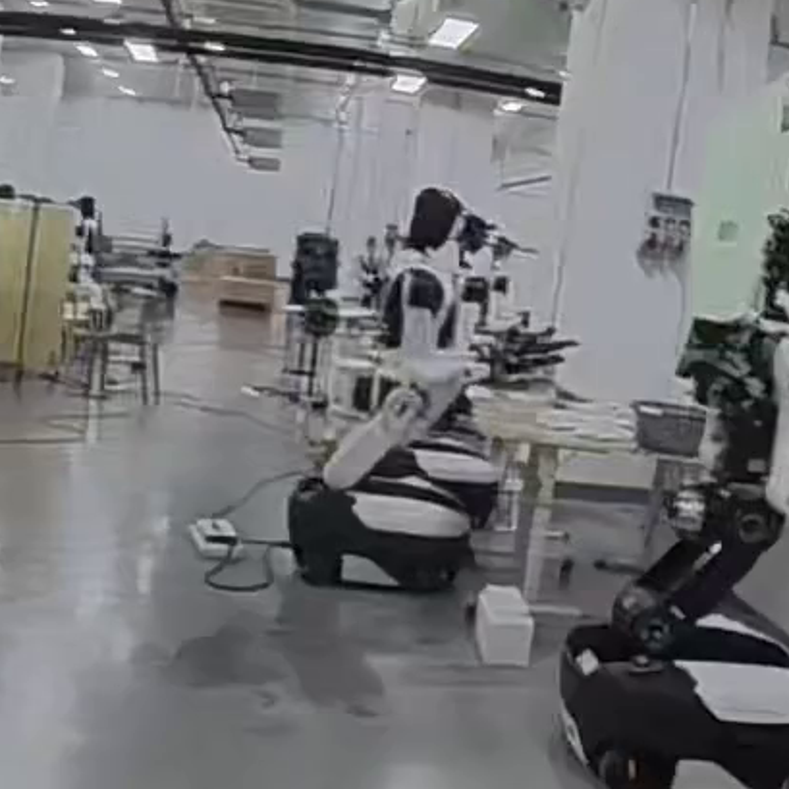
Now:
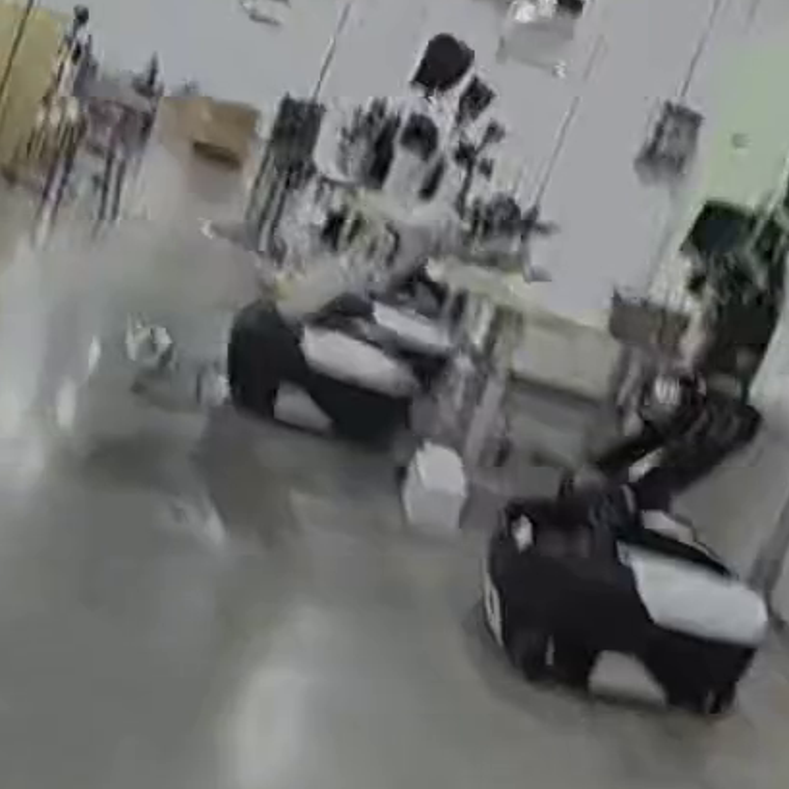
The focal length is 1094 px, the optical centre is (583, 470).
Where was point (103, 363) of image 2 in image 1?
[174, 553]
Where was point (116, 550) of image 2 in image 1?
[218, 746]
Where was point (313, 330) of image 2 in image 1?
[363, 495]
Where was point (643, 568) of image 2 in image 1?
[701, 673]
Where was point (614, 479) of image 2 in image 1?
[661, 596]
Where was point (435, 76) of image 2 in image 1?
[427, 232]
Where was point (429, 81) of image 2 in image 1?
[423, 239]
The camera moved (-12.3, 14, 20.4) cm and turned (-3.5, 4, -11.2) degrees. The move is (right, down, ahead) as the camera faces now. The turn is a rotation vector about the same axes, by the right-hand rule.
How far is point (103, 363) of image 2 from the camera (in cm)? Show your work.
Same point in image 1: (174, 553)
Lens distortion: too large to triangulate
Depth ≈ 389.1 cm
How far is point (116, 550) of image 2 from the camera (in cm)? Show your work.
Same point in image 1: (218, 746)
Lens distortion: too large to triangulate
Depth ≈ 248.7 cm
